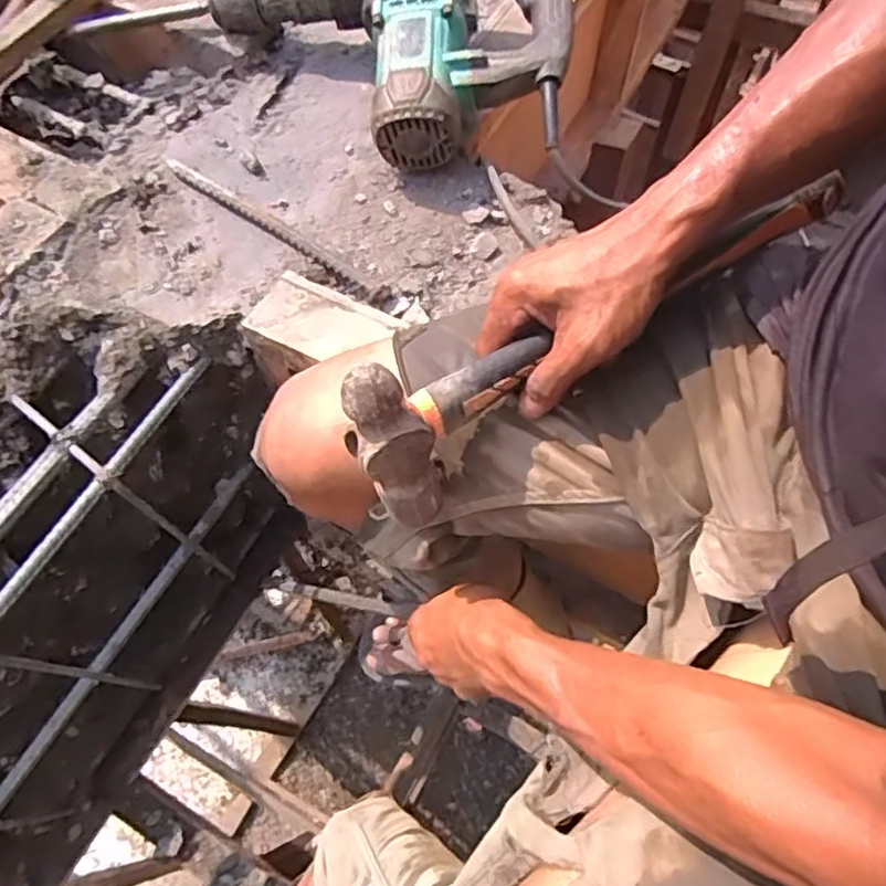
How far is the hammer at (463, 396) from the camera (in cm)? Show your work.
Opposite edges: (392, 517), (838, 170)
True span across the view ~ 34.6 cm
Span in pixels = sqrt((838 - 392)**2 + (517 - 170)**2) = 565 px
Focal length ~ 680 px
Depth = focal length * true span / span in pixels = 680 * 34.6 / 565 = 41.6 cm
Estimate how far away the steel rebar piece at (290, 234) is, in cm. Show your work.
Opposite edges: (167, 160), (386, 300)
True span across the view ~ 24.2 cm
Span in pixels = sqrt((386 - 167)**2 + (300 - 160)**2) = 260 px
Depth = focal length * true span / span in pixels = 680 * 24.2 / 260 = 63.3 cm
